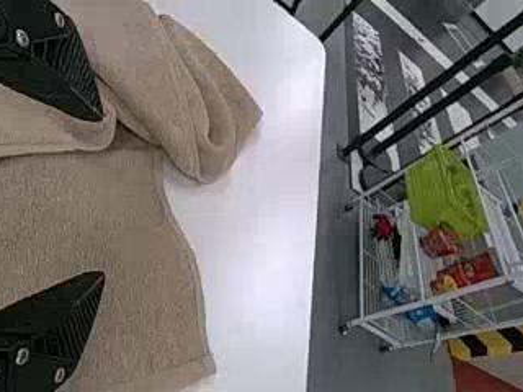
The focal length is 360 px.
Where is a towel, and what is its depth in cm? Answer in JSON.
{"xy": [59, 209], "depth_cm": 26.8}
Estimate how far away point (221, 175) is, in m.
0.378
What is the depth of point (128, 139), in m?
0.334
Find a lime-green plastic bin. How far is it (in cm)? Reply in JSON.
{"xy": [442, 187], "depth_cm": 142.0}
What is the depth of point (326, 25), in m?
3.190
